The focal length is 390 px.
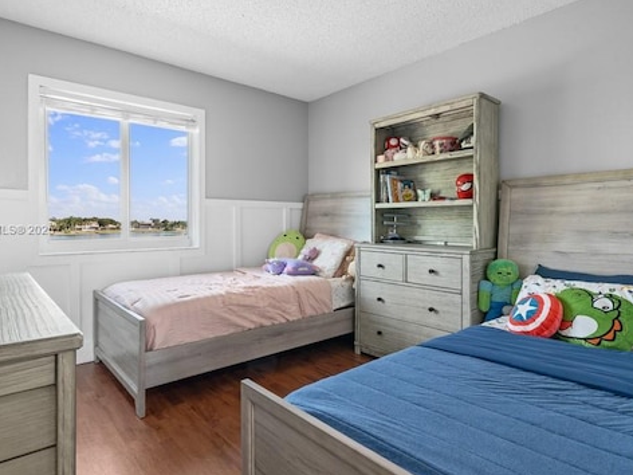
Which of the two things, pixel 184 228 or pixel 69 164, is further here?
pixel 184 228

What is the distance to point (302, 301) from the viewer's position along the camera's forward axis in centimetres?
307

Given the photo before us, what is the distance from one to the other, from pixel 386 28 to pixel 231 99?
1.75 metres

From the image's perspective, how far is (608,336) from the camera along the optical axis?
1.78m

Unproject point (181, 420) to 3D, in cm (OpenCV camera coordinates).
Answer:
(-76, 103, 222)

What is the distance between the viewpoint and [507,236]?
9.09 feet

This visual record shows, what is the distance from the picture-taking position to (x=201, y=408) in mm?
2360

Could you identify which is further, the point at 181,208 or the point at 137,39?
the point at 181,208

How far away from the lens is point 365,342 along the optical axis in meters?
3.25

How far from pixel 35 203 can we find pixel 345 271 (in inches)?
99.2

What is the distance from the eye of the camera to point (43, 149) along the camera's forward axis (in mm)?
2938

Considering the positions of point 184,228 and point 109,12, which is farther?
point 184,228

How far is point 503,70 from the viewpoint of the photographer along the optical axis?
9.50 ft

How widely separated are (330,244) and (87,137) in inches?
90.6

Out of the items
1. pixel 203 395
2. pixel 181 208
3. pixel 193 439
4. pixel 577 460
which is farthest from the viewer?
pixel 181 208

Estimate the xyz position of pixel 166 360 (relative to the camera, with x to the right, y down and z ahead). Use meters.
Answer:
(-0.90, 0.74, 2.35)

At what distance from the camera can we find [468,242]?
3115 mm

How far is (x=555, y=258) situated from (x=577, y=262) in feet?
0.39

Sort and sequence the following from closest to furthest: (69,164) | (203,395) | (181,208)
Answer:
1. (203,395)
2. (69,164)
3. (181,208)

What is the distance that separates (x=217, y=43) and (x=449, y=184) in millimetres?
2173

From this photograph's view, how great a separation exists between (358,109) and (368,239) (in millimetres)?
1330

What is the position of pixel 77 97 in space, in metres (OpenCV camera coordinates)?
(-1.89, -1.11, 3.03)

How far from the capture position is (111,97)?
315 cm
